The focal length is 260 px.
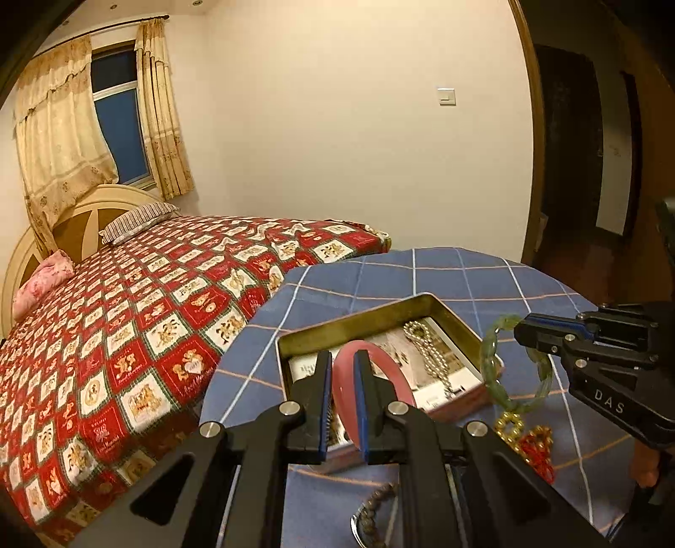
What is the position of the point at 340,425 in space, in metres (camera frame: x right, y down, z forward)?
(0.000, 0.132, 0.228)

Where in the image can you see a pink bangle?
(390,373)

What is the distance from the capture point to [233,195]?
233.7 cm

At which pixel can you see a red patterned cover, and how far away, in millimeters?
[127, 337], 365 millimeters

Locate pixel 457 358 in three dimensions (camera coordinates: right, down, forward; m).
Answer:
(0.137, 0.079, 0.276)

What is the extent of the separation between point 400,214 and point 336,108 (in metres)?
0.794

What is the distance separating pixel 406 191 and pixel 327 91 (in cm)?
83.0

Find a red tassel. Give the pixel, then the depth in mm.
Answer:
(527,443), 156 mm

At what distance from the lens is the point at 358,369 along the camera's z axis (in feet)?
0.336

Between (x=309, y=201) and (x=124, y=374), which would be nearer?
(x=124, y=374)

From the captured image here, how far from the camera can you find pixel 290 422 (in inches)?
2.76

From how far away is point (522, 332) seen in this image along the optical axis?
149mm

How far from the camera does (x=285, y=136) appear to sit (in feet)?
5.396

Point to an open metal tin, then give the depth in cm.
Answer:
[363,318], 31.1 cm

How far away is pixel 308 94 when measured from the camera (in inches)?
53.25

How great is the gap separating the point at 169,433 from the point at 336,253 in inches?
18.87

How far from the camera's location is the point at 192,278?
542mm

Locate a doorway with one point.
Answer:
[591,148]

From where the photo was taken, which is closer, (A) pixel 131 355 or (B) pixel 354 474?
(B) pixel 354 474

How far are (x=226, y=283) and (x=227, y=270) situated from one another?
2.32 inches

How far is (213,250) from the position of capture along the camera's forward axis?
0.724 metres

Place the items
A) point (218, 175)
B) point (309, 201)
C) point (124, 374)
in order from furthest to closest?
point (218, 175) → point (309, 201) → point (124, 374)

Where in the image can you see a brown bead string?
(376, 506)
